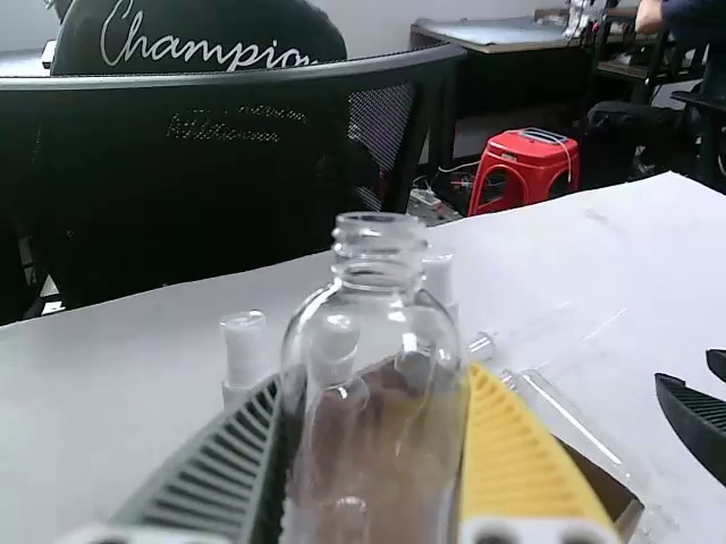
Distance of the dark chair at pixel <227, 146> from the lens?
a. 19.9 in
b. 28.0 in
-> a
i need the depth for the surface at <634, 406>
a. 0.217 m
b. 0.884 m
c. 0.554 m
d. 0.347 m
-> d
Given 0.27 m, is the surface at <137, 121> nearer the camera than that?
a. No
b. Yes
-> a
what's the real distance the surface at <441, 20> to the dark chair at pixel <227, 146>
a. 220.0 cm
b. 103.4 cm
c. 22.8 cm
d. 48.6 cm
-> a
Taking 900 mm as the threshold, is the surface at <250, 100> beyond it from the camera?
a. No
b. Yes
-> a
